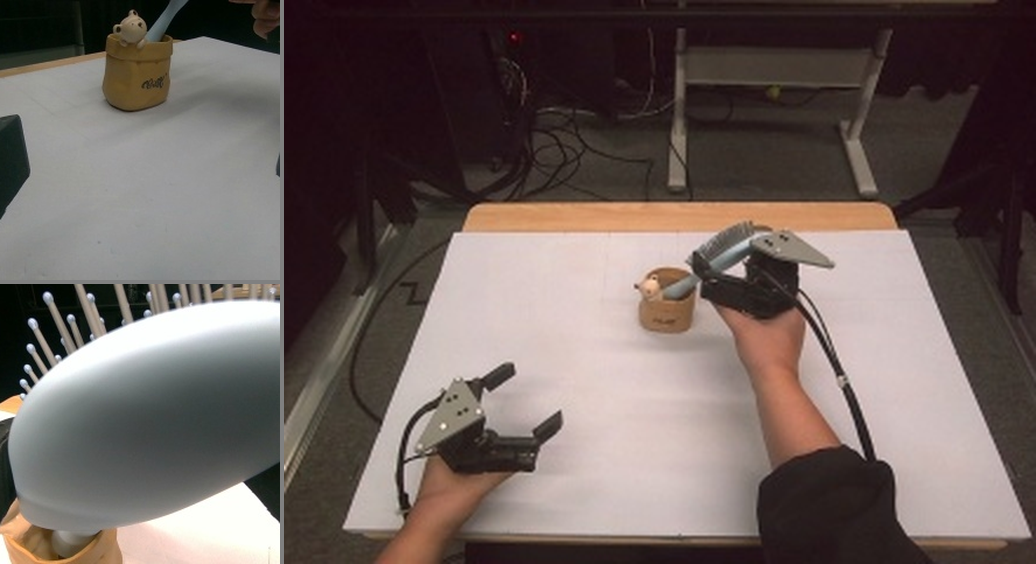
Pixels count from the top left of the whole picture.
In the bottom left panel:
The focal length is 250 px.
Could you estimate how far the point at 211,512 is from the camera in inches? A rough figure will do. 10 inches
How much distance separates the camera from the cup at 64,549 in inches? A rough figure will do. 6 inches
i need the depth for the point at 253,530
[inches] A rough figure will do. 9 inches
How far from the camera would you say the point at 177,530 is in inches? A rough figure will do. 9 inches
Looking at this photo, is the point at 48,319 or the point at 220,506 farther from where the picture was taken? the point at 48,319
